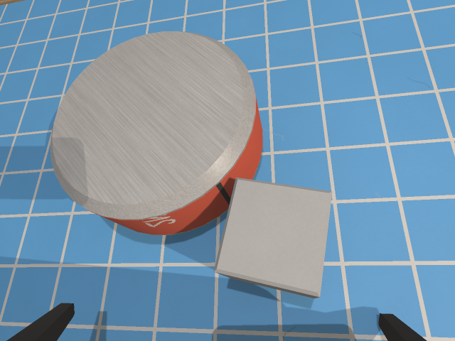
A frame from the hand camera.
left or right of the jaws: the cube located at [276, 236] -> right
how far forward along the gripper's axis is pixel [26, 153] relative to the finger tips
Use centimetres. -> 7.2 centimetres
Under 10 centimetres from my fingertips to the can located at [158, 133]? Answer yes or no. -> yes
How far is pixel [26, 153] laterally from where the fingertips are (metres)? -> 0.110 metres left
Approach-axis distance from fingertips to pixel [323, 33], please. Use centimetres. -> 7.6 centimetres
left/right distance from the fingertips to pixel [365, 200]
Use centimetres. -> 5.5 centimetres right
